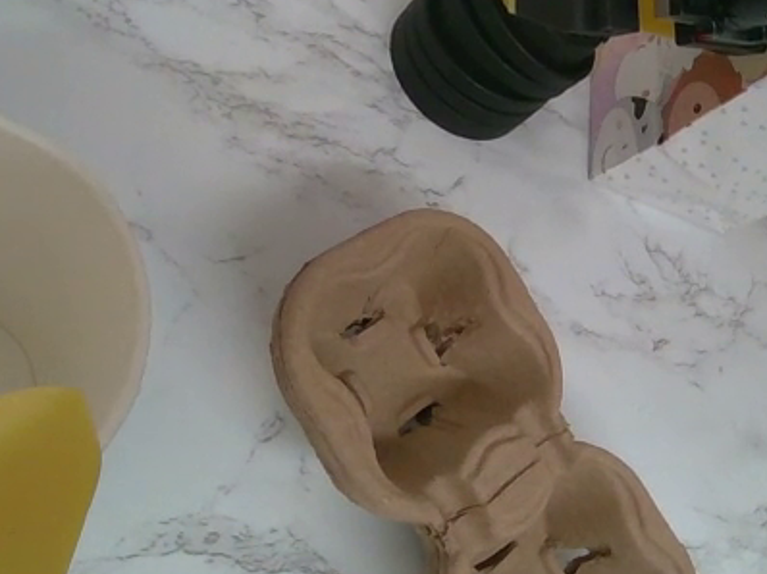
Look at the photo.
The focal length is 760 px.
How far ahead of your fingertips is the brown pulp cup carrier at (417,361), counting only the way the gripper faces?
Measured along the approach axis, the fingertips are short of the brown pulp cup carrier at (417,361) by 17.8 centimeters.
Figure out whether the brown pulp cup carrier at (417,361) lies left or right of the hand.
From the hand's current position, the brown pulp cup carrier at (417,361) is to the left.
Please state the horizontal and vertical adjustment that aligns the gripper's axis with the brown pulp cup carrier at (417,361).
To line the gripper up with the brown pulp cup carrier at (417,361) in its own frame, it should move 2.6 centimeters left and 14.7 centimeters down.
